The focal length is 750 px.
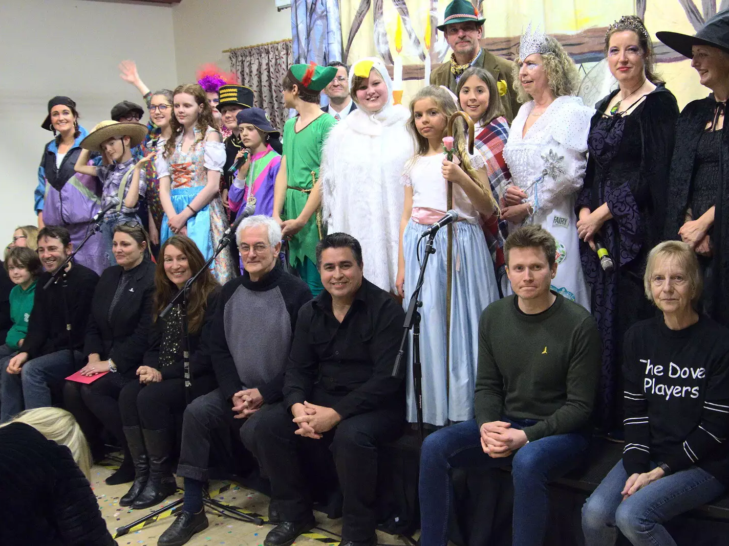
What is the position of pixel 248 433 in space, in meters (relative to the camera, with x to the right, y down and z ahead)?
(-0.51, 0.70, 3.27)

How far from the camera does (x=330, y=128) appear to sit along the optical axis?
3.95 m

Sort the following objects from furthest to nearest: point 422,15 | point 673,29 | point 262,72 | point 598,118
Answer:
point 262,72, point 422,15, point 673,29, point 598,118

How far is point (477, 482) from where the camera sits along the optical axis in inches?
114

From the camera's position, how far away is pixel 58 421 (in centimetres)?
246

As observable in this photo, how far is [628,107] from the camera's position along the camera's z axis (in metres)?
2.90

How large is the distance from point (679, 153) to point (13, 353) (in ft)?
13.7

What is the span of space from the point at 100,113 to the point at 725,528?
284 inches

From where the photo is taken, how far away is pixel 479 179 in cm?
309

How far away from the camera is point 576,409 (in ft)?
8.49

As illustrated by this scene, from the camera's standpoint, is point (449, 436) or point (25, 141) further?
point (25, 141)

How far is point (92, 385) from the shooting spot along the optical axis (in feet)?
13.3

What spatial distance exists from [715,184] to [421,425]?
4.55ft

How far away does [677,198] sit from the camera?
106 inches

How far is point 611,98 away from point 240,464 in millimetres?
2474

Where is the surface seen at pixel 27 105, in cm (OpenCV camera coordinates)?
(-335, -167, 749)

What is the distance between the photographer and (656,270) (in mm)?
2462

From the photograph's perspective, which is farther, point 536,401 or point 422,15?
point 422,15

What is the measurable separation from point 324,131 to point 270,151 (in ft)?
1.65

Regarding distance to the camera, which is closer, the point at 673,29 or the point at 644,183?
the point at 644,183

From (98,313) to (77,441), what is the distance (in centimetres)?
182

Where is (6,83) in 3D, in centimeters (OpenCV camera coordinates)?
(-348, -185, 734)

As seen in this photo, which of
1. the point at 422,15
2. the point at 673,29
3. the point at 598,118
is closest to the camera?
the point at 598,118
